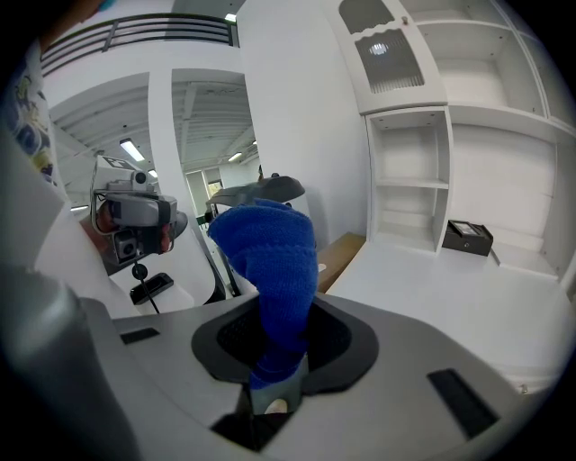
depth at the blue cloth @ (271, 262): 7.7 centimeters
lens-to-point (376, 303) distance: 28.6 centimeters
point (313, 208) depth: 99.8 centimeters
